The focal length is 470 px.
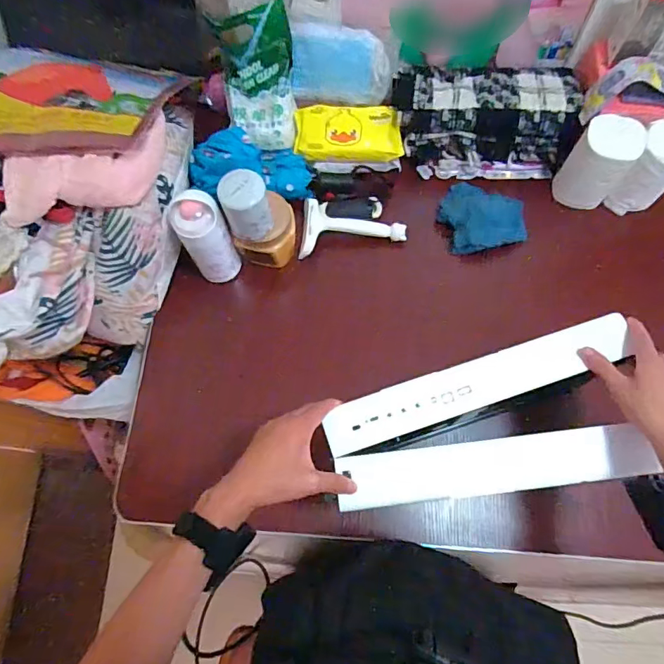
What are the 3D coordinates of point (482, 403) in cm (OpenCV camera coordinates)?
(16.9, 8.0, 52.8)

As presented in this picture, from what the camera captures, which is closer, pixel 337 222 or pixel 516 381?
pixel 516 381

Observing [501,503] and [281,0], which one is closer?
[501,503]

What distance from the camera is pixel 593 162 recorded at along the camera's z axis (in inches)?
27.98

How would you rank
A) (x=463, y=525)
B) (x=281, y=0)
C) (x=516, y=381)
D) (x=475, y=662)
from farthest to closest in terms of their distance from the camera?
(x=281, y=0) > (x=463, y=525) > (x=516, y=381) > (x=475, y=662)

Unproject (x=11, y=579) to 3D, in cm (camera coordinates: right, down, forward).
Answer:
(-94.0, 72.5, 138.2)

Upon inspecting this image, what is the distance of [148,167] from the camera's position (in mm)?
642

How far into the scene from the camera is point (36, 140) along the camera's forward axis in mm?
579

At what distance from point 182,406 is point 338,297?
317 mm

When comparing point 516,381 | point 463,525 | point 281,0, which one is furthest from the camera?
point 281,0

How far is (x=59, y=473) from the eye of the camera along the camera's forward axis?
4.852ft

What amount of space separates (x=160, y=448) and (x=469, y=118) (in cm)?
71.6

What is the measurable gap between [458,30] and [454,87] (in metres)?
0.090

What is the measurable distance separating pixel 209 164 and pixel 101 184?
0.192 m

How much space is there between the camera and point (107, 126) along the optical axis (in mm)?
630

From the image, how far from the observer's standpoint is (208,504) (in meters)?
0.426

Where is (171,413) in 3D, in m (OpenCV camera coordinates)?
(-0.255, 0.130, 0.750)

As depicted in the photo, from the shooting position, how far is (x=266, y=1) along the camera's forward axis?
0.739 m

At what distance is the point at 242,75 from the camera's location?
794 mm

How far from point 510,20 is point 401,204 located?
320 mm

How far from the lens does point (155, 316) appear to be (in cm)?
76.1

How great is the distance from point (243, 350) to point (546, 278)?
1.746ft
